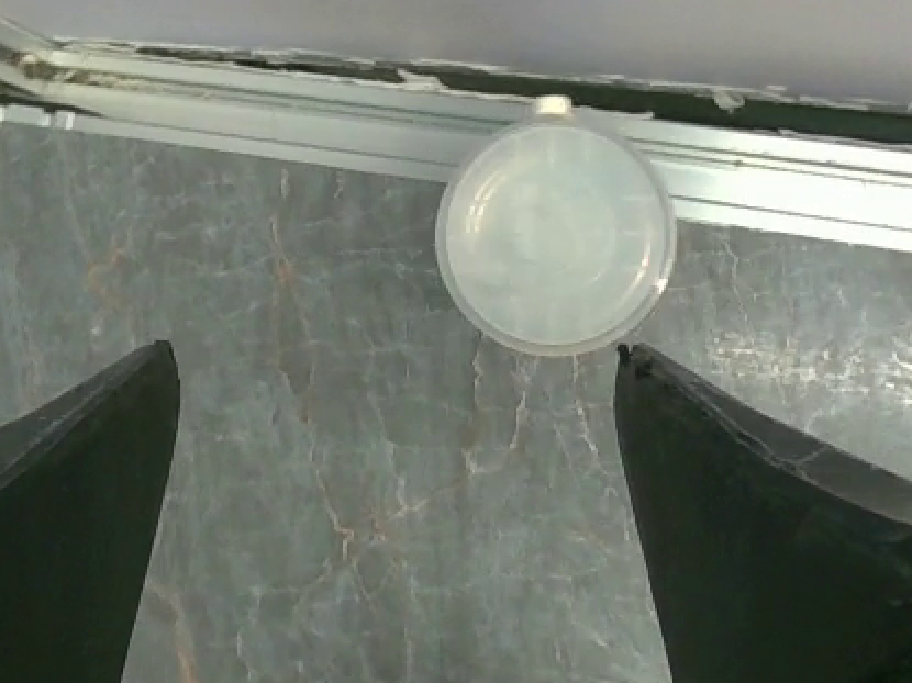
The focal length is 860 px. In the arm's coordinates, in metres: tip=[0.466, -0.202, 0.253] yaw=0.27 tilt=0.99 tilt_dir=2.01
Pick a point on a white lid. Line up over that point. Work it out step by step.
White lid: at (559, 231)
Where the gripper would land: (531, 361)
Offset right in the image ≈ 0.023 m
Offset up in the image ≈ 0.037 m
Image right, in the arm's axes = (cos(yaw), sin(yaw)) = (cos(0.27), sin(0.27)) = (0.964, 0.267)
Image up, in the arm's axes = (-sin(yaw), cos(yaw)) = (-0.267, 0.964)
Move = offset right × image right + offset up × image up = 0.023 × (0.964, 0.267) + 0.037 × (-0.267, 0.964) = (0.012, 0.042) m
Goal = tip + move = (0.466, -0.202) + (0.012, 0.042) = (0.478, -0.160) m
Length of the move = √(0.012² + 0.042²) = 0.044 m
Lined up already (within 0.02 m)? 0.044 ≥ 0.02, so no
